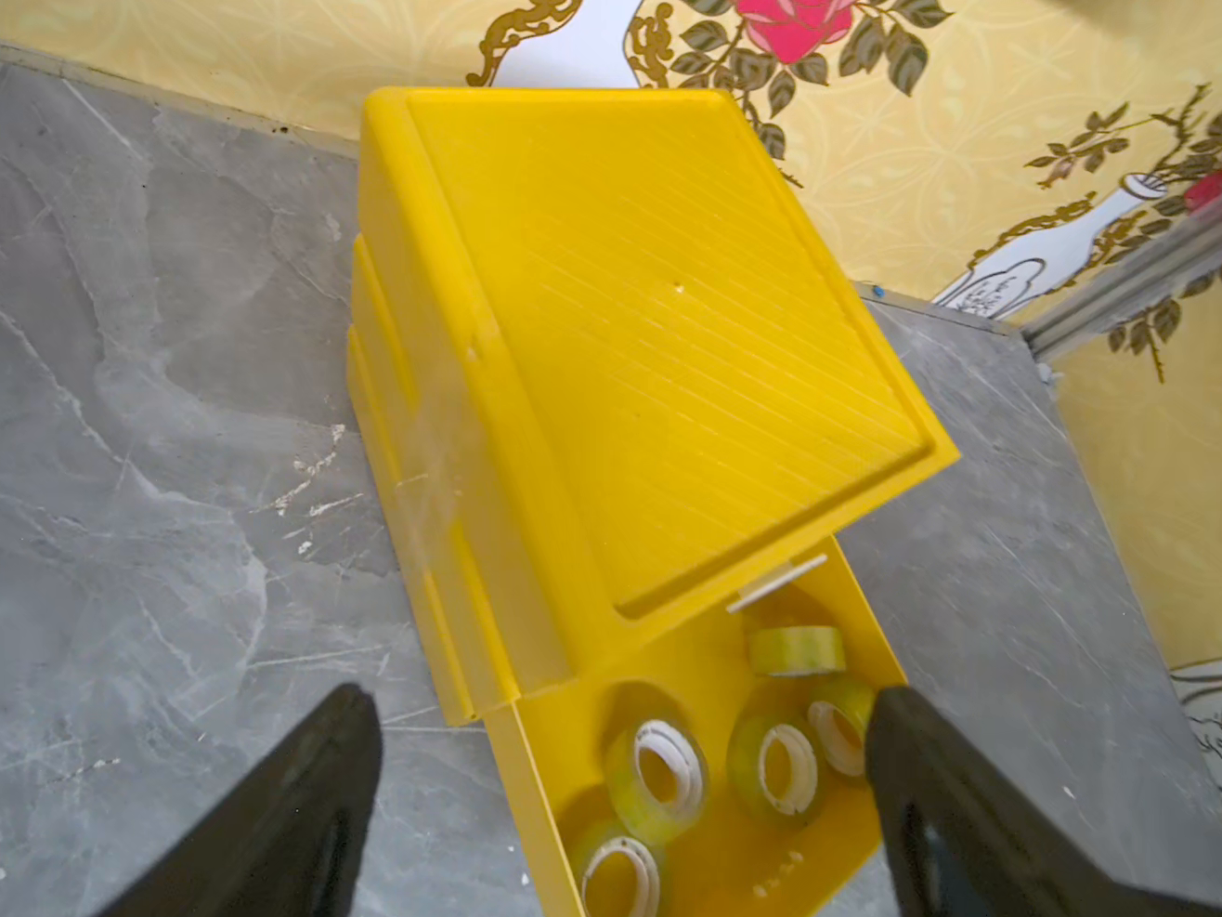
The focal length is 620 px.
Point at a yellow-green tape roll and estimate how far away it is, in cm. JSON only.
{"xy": [805, 649], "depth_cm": 31.6}
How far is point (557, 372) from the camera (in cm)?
20.6
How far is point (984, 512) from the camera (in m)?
0.586
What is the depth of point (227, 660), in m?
0.316
